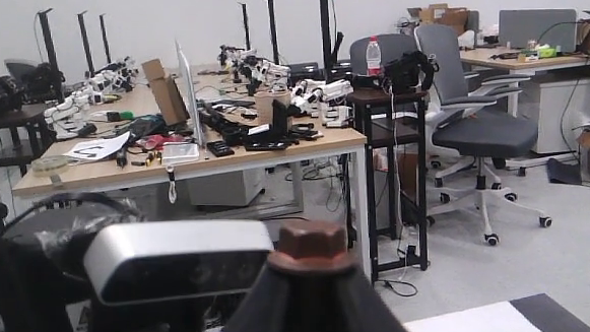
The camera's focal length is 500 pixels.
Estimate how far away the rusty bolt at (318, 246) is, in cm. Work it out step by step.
True size ≈ 1.5 cm
Endpoints: (278, 246), (345, 246)
Size in the image = 345 - 278 = 67 px
Depth = focal length × true size / size in the image = 500 × 1.5 / 67 = 11.2 cm
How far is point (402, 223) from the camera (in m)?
2.498
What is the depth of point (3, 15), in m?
3.503
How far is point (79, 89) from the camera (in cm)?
230.8
